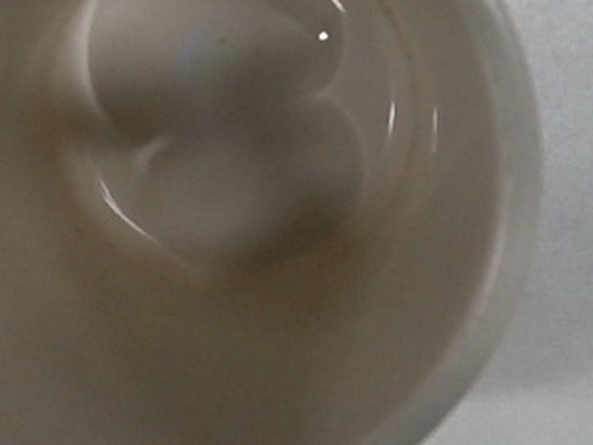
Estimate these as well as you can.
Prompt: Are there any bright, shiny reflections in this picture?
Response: Yes, there are several small bright glints.

Prompt: Distance from camera: which is greater, the spot at [41, 417] or the mug seen at [172, 153]? Use a full sentence.
Response: Looking at the spot at [41, 417] and the mug seen at [172, 153], the one further back is the mug seen at [172, 153].

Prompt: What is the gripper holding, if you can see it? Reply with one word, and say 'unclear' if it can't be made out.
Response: Unclear

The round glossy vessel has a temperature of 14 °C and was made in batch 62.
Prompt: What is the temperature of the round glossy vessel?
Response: The vessel's temperature is 14 °C.

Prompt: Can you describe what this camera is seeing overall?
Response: This is a blurry close-up looking into a pale, glossy, rounded vessel, possibly a cup or bowl, with a brownish-grey interior. Rounded shapes and a few bright glints show inside it. A plain light grey surface is visible to the right.

